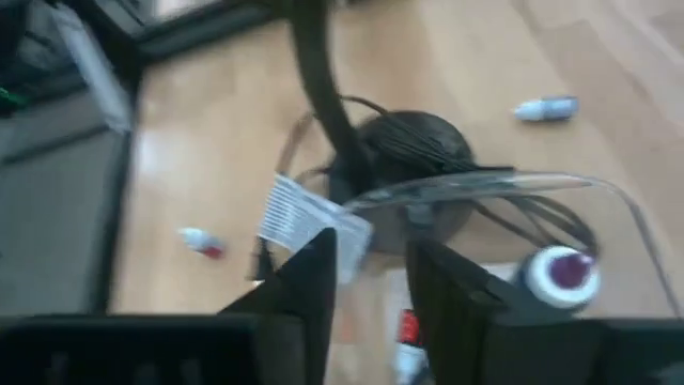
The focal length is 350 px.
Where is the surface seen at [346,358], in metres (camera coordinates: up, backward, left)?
(-0.127, -0.265, -0.006)

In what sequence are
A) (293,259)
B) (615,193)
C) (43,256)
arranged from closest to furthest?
(293,259), (615,193), (43,256)

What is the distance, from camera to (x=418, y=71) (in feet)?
1.22

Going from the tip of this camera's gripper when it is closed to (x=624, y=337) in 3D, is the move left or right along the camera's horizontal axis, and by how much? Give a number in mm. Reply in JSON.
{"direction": "right", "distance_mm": 18}

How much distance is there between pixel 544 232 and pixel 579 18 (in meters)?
0.24

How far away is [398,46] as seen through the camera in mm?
394

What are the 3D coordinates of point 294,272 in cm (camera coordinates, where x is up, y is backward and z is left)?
(-1.7, -7.5, 1.0)

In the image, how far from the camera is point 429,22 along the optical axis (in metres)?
0.40

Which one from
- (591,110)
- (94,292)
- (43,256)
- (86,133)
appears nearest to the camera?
(591,110)

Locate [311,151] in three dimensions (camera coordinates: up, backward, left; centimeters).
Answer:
(4.2, -36.0, 2.9)

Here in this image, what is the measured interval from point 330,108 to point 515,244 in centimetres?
17.6

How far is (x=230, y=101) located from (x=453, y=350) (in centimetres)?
41.5

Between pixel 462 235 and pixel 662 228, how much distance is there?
13.8cm

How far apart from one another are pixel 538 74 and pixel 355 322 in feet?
0.94

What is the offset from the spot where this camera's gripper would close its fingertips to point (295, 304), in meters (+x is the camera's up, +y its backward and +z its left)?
(-0.002, 0.047, 0.018)

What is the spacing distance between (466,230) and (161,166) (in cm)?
34.4

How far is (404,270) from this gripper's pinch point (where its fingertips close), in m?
0.18

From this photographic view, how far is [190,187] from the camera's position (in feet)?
1.25

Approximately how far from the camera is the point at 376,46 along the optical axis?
0.40 metres

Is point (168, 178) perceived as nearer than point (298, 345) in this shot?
No

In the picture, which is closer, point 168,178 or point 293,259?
point 293,259

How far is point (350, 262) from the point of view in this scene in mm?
269

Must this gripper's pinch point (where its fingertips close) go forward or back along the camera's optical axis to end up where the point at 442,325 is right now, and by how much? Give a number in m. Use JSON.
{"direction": "back", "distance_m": 0.033}

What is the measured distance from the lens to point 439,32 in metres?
0.39

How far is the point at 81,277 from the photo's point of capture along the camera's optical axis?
367 mm

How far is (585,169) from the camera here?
281 mm
